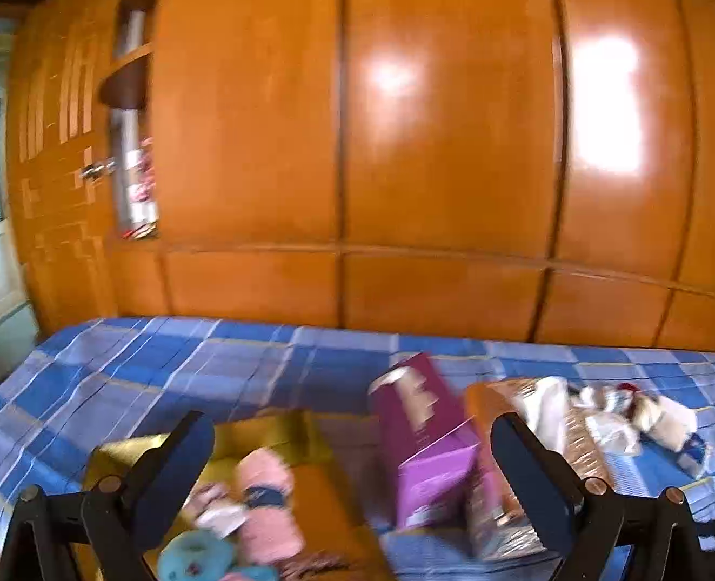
Guess how far the purple box seen at (421,440) is from the lens. Report lengths in centimetres. 21.3 cm
Roughly how much farther back than the glittery tissue box seen at (503,505) is the blue plaid bed seen at (149,364) in centimetres? 30.1 cm
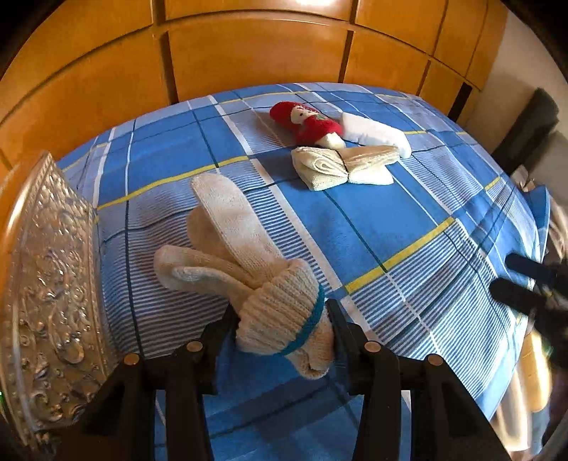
Guess how far the bed seen at (391,227) is from the lens. Report lengths in centimetres. 17.3 cm
Roughly how much farther back than the cream knit glove seen at (249,270) is point (416,204) in centimetres? 9.7 cm
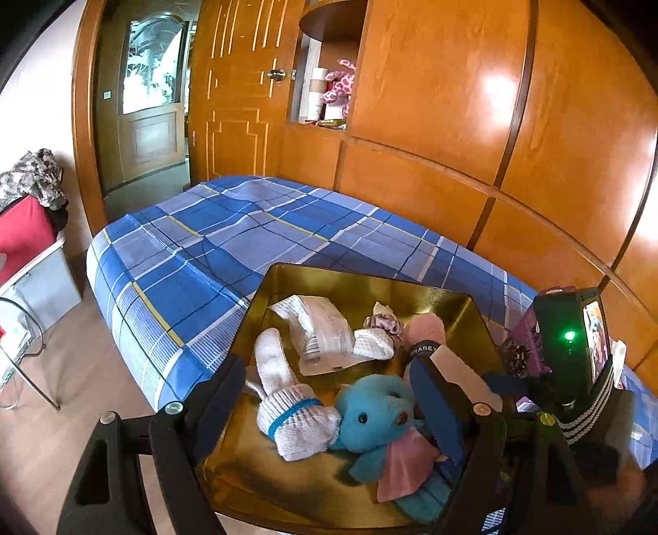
Guess how far the blue plaid bed seen at (230,231) is from the lens. Report lengths in centimetres. 44.3 cm
Roughly how much farther back than point (392,493) is point (355,146) in centimetres? 42.1 cm
